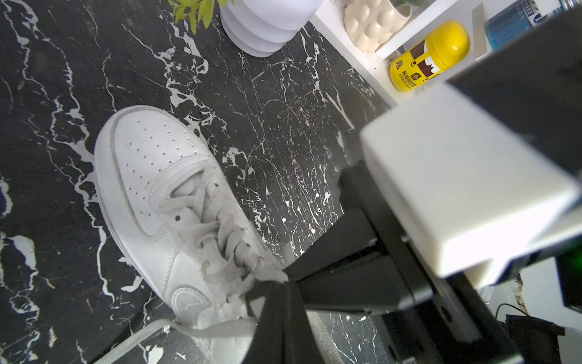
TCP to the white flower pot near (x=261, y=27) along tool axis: 22.4 centimeters
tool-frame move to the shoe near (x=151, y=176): 10.0 centimeters left; 2.0 centimeters up; 7.4 centimeters forward
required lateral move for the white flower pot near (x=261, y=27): Left
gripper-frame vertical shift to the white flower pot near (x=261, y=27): 12.7 centimeters up
